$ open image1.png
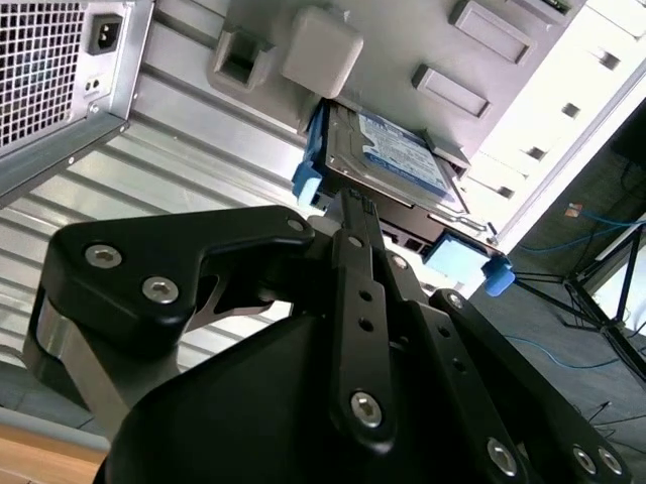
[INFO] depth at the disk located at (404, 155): 25 cm
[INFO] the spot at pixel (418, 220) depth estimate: 19 cm
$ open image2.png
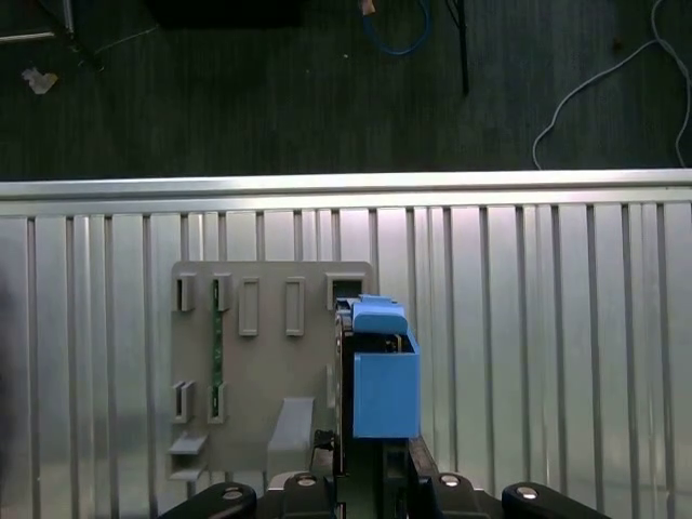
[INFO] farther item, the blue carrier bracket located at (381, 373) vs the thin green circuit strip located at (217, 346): the thin green circuit strip
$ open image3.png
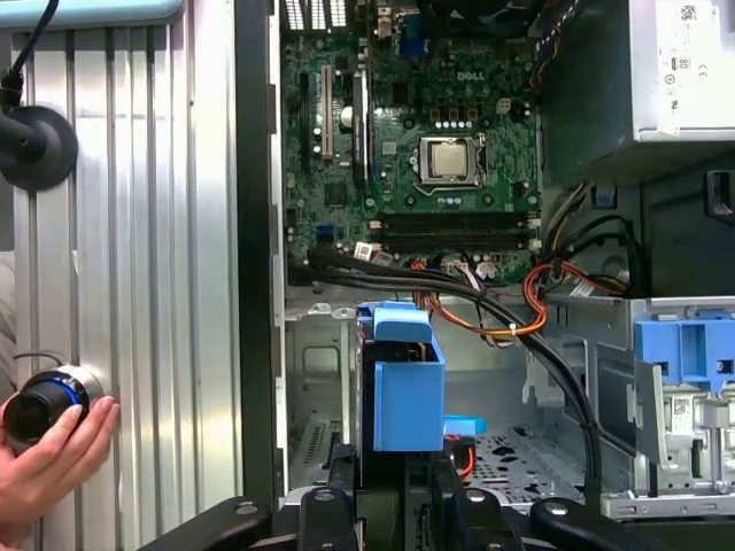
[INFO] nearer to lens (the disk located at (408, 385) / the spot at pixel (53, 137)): the disk located at (408, 385)
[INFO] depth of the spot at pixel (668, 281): 41 cm
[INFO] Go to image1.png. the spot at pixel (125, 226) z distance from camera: 8 cm
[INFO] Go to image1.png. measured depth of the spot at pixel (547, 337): 152 cm
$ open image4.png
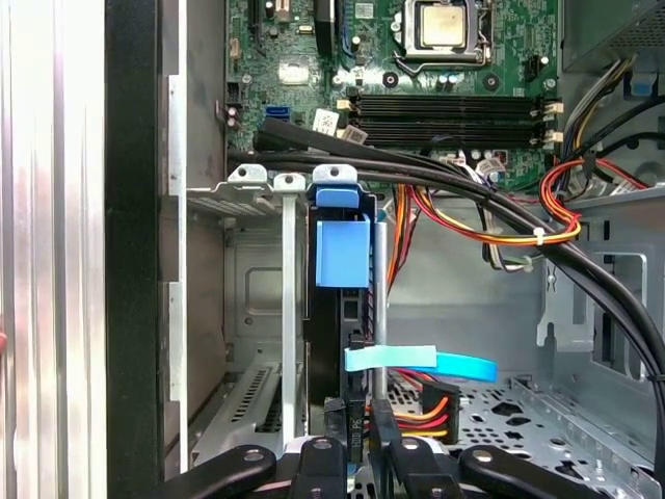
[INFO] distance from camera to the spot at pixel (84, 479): 32 cm
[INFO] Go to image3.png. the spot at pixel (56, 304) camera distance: 44 cm
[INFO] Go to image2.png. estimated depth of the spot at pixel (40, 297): 44 cm
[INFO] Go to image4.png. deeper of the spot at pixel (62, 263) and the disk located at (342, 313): the spot at pixel (62, 263)
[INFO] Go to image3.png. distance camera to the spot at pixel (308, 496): 11 cm
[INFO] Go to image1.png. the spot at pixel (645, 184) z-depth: 119 cm
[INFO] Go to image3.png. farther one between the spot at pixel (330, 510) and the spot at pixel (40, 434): the spot at pixel (40, 434)
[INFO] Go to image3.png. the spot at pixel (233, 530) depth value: 9 cm
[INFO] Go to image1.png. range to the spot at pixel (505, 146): 33 cm
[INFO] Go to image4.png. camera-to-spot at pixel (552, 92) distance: 30 cm
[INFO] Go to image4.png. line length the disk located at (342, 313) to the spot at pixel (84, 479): 30 cm
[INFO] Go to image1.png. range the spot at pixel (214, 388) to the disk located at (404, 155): 21 cm
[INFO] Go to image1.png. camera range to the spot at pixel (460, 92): 29 cm
